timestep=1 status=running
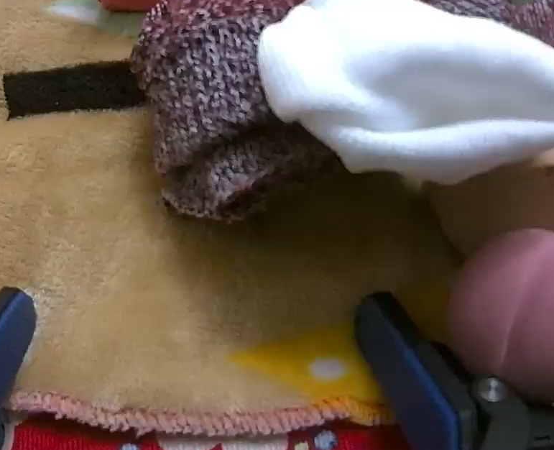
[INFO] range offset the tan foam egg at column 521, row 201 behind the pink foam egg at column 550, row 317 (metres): 0.02
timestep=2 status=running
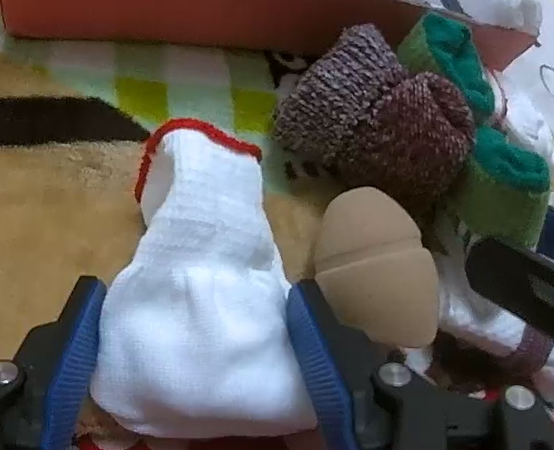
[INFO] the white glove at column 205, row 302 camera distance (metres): 0.10
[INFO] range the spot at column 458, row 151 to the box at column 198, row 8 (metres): 0.11
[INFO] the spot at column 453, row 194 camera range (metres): 0.15
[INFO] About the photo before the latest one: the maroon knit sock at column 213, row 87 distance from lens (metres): 0.09
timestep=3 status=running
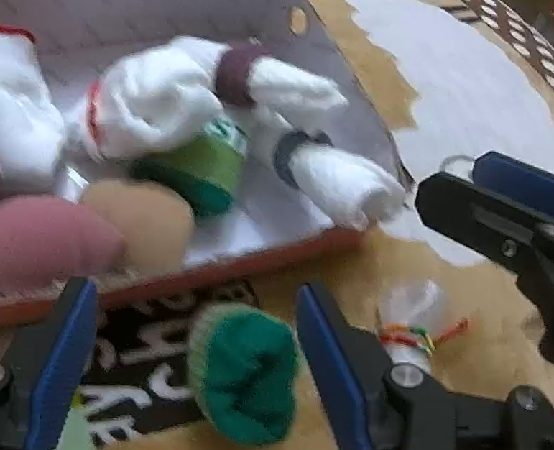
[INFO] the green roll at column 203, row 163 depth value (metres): 0.19
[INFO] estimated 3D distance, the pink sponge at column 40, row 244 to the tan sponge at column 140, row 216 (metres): 0.04
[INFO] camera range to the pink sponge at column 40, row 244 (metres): 0.13
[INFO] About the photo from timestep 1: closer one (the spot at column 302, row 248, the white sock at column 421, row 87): white sock at column 421, row 87
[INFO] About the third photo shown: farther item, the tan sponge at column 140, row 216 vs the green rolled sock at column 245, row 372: tan sponge
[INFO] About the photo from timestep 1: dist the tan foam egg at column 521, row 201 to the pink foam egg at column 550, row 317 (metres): 0.03
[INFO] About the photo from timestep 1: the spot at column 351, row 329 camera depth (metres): 0.11
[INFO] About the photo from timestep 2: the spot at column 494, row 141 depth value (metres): 0.14
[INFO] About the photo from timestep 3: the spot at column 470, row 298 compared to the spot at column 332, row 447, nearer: spot at column 332, row 447
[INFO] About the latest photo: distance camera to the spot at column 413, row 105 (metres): 0.31
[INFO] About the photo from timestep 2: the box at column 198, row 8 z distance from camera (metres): 0.15
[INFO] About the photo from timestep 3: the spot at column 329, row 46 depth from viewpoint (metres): 0.24
